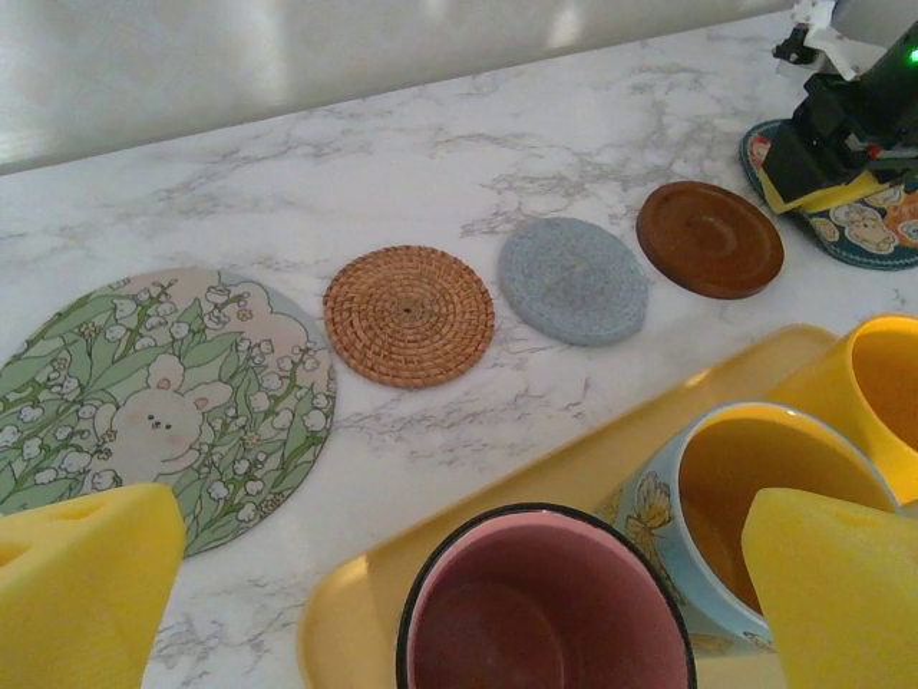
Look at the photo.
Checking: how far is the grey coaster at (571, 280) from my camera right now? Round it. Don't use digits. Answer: Thirty-eight centimetres
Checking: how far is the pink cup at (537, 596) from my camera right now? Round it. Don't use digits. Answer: Twenty-six centimetres
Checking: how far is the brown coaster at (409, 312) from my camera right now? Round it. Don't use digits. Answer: Thirty-six centimetres
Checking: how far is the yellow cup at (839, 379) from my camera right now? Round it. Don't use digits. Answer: Twenty-five centimetres
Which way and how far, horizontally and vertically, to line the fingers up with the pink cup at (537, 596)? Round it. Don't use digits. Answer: Three centimetres to the right, sixteen centimetres down
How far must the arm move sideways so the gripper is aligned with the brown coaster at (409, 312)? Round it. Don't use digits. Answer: Four centimetres to the left
